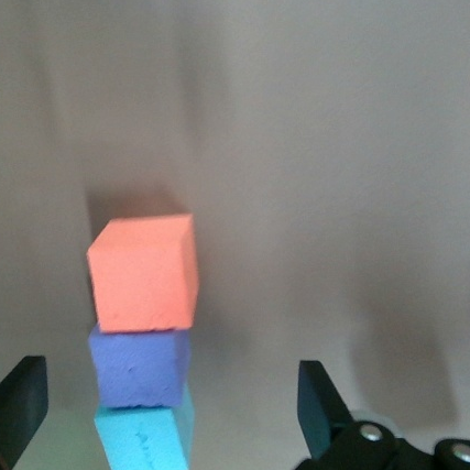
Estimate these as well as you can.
> Once the picture is rotated 180 degrees, which would have the smaller top-origin y pixel value, the orange block located at (142, 259) or the light blue cube located at (146, 441)?
the light blue cube
> A hand reaching in from which edge of the photo is less likely to knock the purple cube located at (142, 367), left or right?
right
> If the photo were a map with north at the top, would the purple cube located at (142, 367) be north of the light blue cube located at (146, 441)?
yes
> Would the light blue cube located at (146, 441) be on the left or right hand side of a person looking over the camera's shoulder?
left
